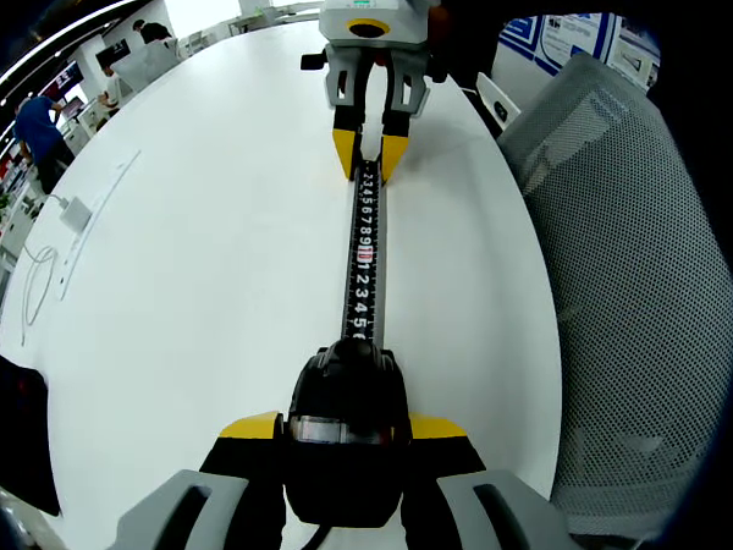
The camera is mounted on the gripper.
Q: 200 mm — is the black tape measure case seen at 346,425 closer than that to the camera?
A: yes
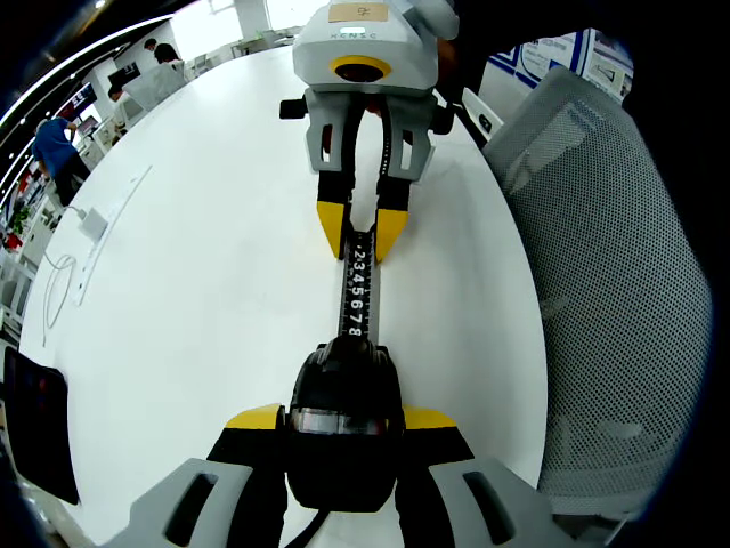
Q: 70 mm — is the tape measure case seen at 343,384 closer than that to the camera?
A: no
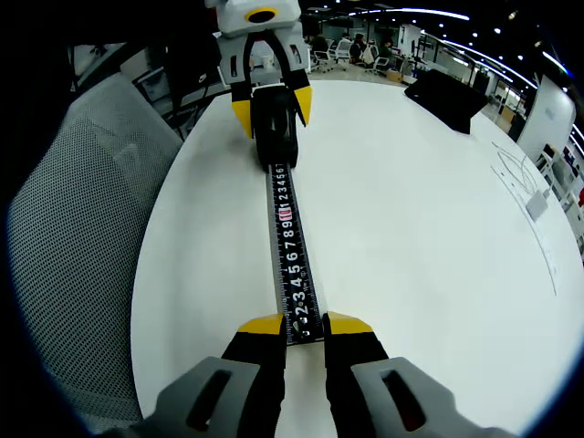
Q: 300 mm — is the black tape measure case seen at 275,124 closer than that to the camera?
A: yes
